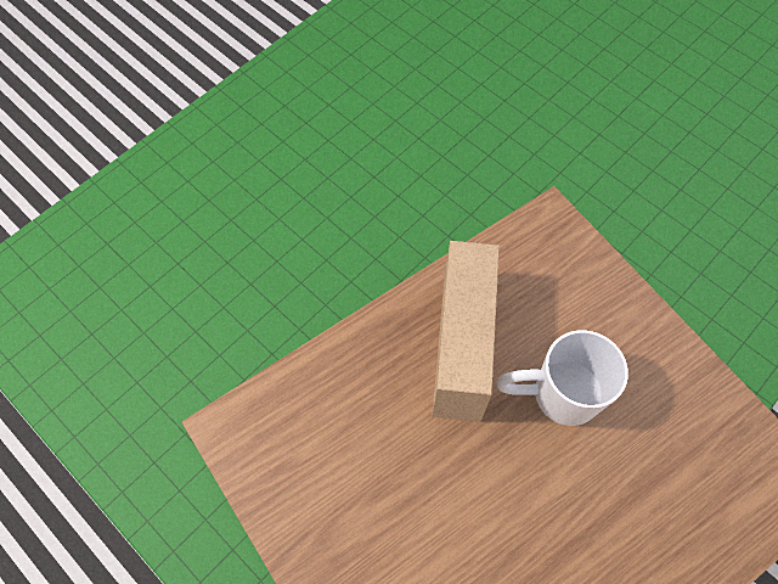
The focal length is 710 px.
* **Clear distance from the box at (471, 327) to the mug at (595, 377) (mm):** 9
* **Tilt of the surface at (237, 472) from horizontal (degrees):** 0
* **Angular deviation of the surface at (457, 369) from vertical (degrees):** 90
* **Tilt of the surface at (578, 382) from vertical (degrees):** 90
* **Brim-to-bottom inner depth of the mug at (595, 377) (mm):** 65
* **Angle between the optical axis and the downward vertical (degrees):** 26
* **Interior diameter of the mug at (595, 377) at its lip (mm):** 67
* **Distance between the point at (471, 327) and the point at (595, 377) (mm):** 150
